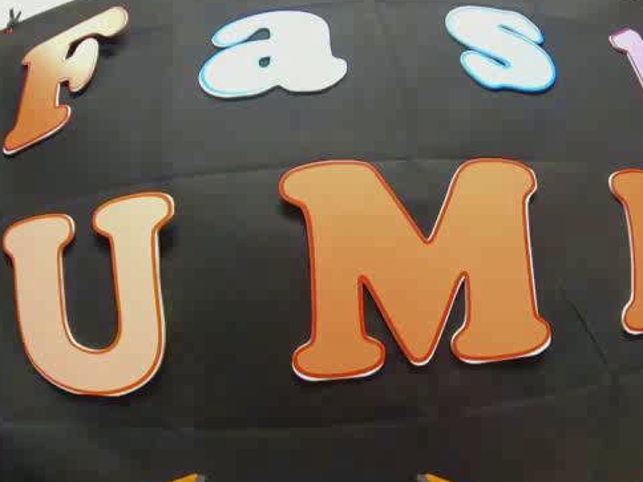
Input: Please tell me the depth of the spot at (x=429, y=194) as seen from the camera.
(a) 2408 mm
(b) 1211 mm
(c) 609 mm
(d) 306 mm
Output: (c)
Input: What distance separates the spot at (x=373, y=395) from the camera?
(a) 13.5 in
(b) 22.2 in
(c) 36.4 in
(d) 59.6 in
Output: (b)
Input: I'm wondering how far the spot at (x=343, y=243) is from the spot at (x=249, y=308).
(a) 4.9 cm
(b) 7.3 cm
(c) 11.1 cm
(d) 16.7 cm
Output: (d)
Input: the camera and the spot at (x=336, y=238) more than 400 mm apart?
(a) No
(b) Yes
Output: (b)
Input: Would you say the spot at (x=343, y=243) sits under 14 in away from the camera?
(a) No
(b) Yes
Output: (a)
